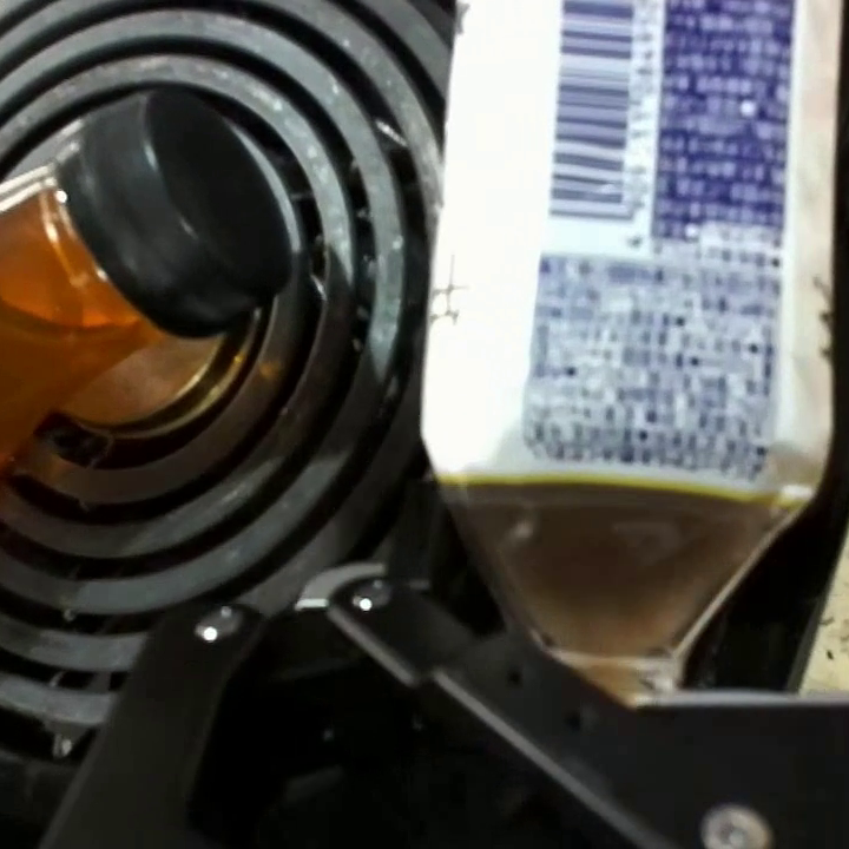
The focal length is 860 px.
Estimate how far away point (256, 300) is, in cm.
15.1
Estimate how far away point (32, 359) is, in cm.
15.2
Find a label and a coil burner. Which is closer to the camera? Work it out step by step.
Label: pixel (631, 369), depth ≈ 11.3 cm
Coil burner: pixel (211, 479), depth ≈ 18.7 cm
Compare the depths: 11.3 < 18.7
Answer: label
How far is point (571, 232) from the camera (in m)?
0.116
